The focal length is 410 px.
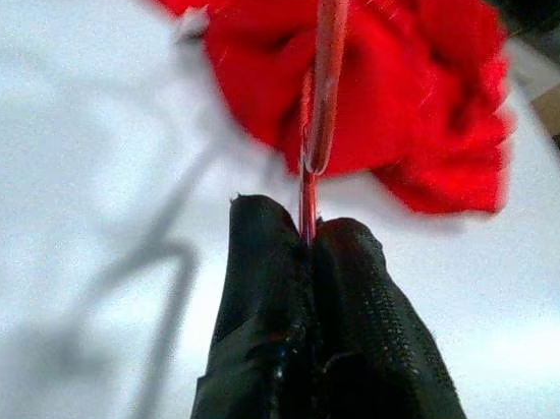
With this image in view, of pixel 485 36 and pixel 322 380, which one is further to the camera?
pixel 485 36

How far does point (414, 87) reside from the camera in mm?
222

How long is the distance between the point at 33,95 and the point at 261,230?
0.130 metres

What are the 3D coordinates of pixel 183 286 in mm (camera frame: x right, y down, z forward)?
(-37, 29, 157)

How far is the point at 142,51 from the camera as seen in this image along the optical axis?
0.203 metres

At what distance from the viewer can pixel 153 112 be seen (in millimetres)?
189

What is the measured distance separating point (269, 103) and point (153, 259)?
0.100 m

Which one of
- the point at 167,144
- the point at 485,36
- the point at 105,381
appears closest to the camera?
the point at 105,381

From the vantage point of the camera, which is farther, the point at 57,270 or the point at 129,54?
the point at 129,54

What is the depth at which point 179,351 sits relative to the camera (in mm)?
144

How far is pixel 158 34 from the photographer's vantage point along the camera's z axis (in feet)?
0.708

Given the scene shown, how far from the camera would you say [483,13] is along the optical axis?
9.53 inches

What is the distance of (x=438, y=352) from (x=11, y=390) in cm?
11.2

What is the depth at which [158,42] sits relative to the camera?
213 millimetres

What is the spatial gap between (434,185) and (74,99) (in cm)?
19.3

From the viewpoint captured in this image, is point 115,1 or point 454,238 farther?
point 454,238

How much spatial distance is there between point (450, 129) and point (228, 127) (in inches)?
5.31

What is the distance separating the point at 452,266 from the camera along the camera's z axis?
0.858 ft

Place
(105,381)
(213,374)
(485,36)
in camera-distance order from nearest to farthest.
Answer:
(213,374)
(105,381)
(485,36)

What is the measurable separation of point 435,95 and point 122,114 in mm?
173

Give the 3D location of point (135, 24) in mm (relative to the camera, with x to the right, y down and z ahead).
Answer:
(-75, -96, 210)

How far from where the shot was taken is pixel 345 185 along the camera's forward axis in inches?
9.48

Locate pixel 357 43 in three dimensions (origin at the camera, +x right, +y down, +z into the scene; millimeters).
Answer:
(37, -79, 193)
